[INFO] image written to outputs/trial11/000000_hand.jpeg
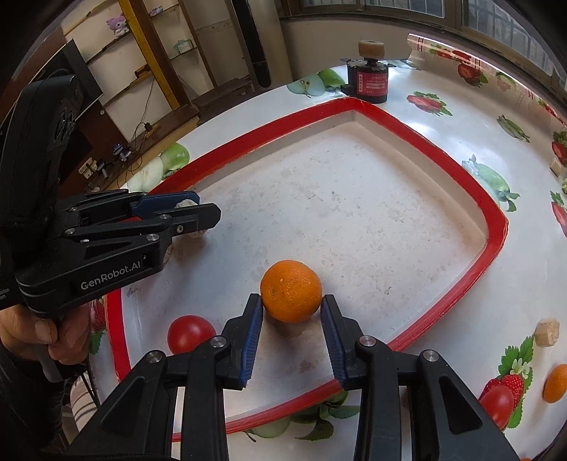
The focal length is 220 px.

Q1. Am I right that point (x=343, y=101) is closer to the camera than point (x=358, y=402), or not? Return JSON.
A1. {"value": false}

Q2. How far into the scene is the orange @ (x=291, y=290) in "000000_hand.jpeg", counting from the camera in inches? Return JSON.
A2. {"value_in": 4.2}

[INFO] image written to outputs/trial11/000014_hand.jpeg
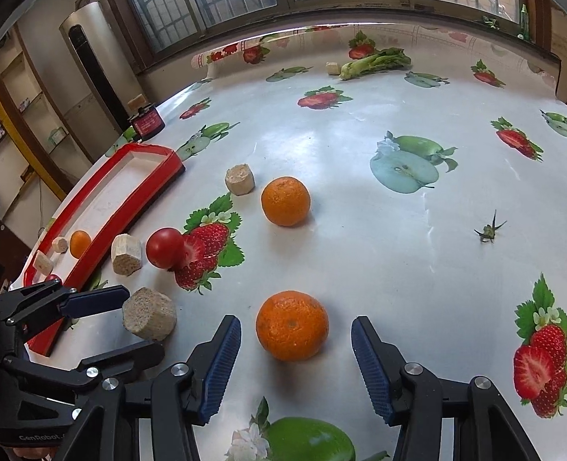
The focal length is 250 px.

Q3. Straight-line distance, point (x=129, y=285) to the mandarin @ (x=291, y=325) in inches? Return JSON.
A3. {"value_in": 6.5}

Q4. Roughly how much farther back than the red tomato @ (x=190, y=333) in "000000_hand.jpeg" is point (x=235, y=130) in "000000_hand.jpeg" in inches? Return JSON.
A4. {"value_in": 5.0}

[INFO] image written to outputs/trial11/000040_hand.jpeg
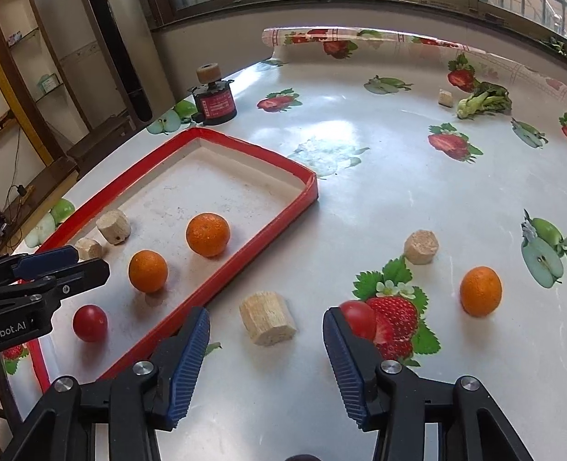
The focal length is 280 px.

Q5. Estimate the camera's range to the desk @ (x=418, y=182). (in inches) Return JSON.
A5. {"value_in": 10.3}

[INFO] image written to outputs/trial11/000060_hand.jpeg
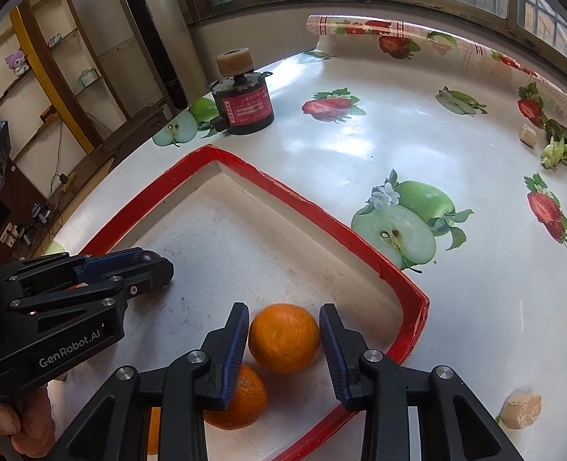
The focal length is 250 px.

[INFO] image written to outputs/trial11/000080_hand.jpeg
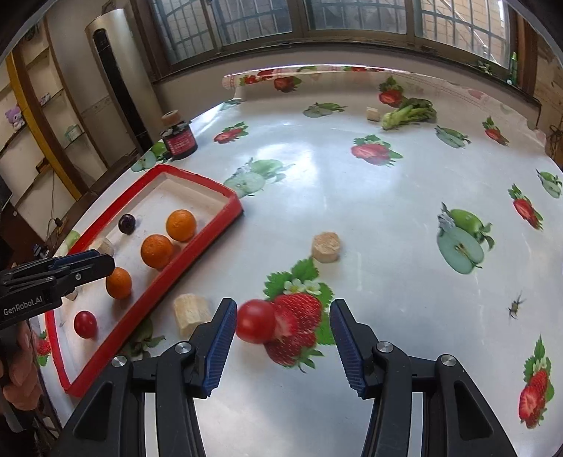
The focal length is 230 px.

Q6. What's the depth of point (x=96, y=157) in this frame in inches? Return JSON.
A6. {"value_in": 57.3}

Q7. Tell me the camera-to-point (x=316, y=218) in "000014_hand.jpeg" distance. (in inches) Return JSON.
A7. {"value_in": 7.1}

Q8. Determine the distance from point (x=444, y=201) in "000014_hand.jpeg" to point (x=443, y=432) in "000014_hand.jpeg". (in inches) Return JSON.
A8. {"value_in": 6.2}

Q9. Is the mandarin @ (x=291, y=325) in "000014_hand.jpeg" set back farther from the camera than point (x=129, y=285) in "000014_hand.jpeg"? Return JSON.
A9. {"value": false}

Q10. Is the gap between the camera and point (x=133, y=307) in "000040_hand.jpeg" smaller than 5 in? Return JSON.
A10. {"value": false}

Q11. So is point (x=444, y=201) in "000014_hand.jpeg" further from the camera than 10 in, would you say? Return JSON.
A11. {"value": false}

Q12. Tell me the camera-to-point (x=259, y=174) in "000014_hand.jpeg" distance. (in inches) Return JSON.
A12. {"value_in": 9.1}

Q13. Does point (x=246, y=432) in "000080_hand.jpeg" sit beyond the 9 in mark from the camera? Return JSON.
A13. {"value": false}

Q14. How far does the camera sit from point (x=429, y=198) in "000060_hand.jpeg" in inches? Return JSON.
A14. {"value_in": 6.4}

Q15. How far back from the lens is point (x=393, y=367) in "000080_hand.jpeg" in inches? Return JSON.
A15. {"value_in": 2.4}

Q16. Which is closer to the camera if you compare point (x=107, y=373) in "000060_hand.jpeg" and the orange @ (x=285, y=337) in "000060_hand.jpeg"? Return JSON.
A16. {"value": "orange @ (x=285, y=337) in \"000060_hand.jpeg\""}

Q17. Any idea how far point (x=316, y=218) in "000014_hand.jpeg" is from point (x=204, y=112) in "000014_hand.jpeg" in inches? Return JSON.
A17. {"value_in": 13.7}

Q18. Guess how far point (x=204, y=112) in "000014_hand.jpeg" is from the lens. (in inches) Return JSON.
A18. {"value_in": 15.9}

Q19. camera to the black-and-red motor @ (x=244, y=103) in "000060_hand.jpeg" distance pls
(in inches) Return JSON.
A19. {"value_in": 8.8}

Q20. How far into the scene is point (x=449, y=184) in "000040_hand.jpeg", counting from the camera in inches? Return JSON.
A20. {"value_in": 10.0}

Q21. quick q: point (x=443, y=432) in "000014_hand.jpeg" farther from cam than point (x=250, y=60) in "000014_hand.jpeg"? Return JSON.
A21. {"value": false}

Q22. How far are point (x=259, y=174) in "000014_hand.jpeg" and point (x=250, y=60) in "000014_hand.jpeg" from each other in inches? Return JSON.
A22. {"value_in": 19.3}

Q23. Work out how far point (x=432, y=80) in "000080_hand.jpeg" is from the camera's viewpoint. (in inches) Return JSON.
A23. {"value_in": 13.5}

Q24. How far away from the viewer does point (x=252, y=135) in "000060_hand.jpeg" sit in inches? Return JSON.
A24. {"value_in": 9.8}

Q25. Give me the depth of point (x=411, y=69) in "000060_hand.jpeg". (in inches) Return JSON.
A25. {"value_in": 12.1}

